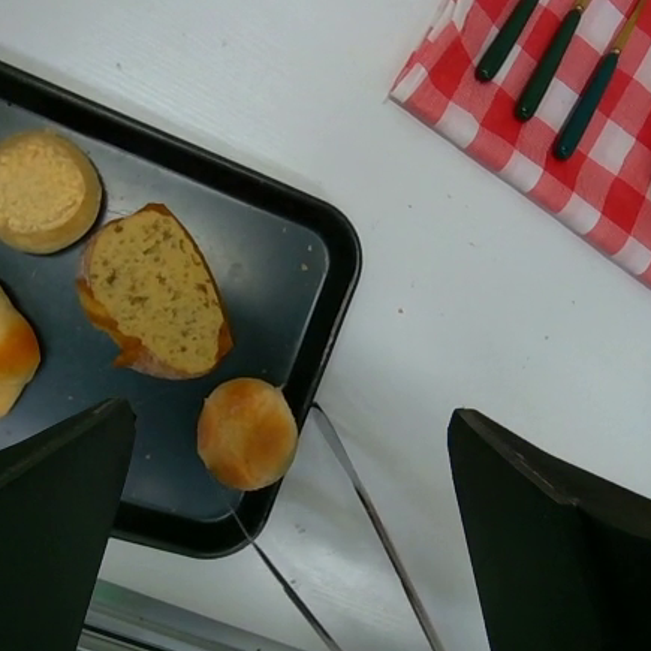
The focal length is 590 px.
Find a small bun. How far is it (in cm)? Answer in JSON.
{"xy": [246, 422], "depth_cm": 34.5}
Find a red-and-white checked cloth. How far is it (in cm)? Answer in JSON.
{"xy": [605, 193], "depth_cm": 42.0}
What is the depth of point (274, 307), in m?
0.386
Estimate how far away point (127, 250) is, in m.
0.341
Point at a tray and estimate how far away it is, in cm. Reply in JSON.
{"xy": [283, 253], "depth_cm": 38.3}
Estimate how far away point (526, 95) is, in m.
0.395
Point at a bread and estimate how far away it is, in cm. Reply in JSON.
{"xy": [36, 190], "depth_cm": 31.3}
